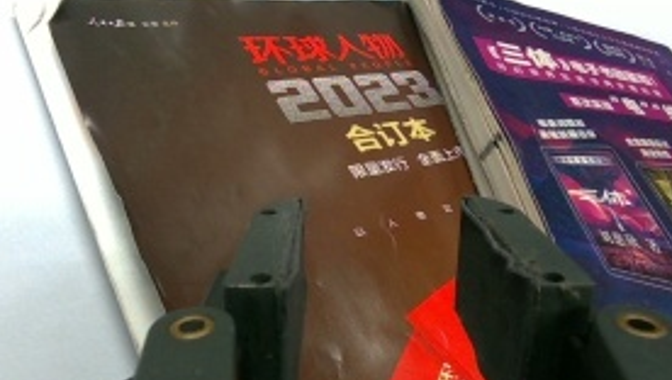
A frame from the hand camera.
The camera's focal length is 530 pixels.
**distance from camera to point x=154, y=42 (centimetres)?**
Approximately 19.4 cm.

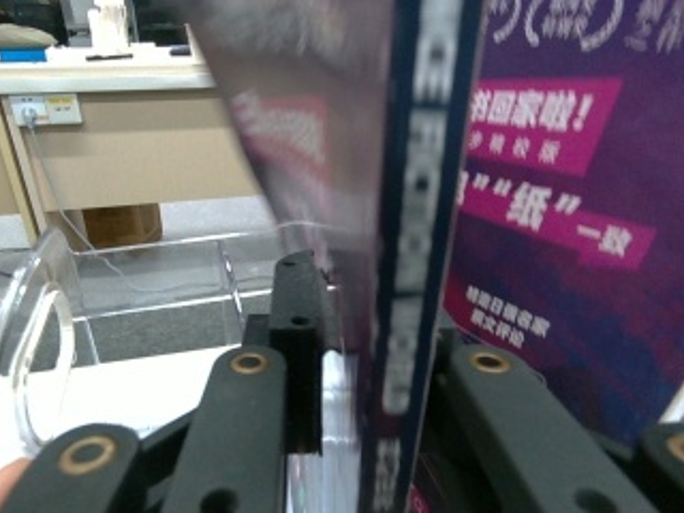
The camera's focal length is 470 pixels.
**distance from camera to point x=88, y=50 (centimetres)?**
Approximately 140.9 cm.

